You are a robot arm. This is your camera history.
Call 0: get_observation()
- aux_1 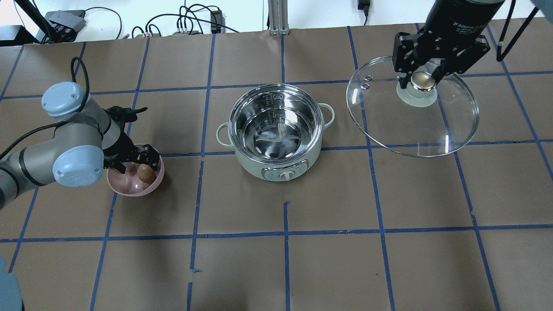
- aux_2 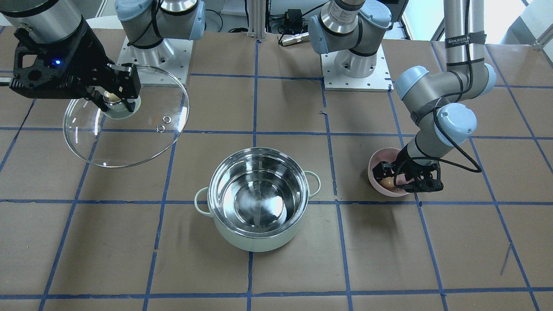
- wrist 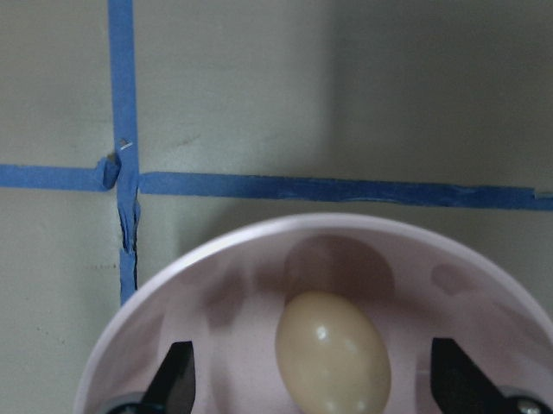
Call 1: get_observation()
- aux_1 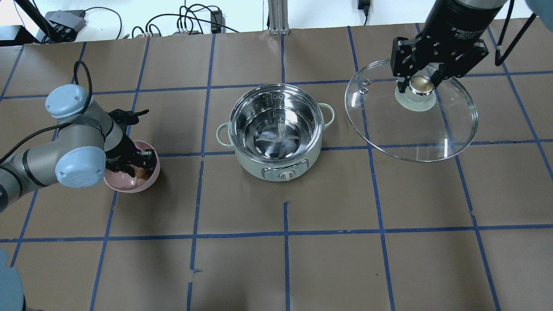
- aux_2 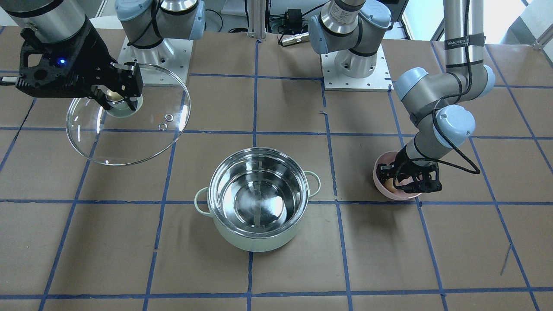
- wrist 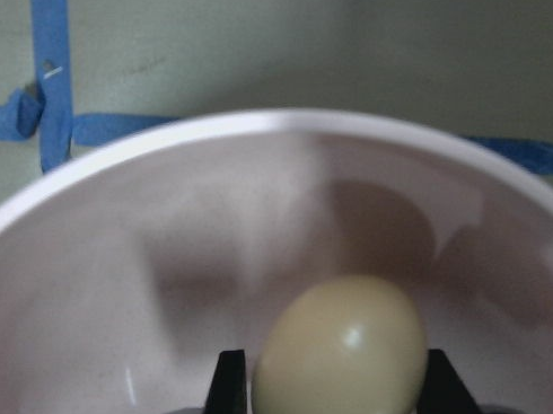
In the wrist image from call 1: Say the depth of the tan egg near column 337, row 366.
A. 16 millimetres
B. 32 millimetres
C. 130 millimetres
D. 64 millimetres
C.

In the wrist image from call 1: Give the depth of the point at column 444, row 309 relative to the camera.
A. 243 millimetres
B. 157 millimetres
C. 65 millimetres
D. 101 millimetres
B.

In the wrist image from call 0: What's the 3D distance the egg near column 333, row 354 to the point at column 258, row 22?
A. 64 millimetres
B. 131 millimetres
B.

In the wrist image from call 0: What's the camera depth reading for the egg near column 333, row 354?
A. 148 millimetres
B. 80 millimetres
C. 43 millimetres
A.

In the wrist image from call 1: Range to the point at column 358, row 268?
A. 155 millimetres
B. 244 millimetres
A.

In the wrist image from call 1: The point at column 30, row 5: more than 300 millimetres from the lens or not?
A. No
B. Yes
A.

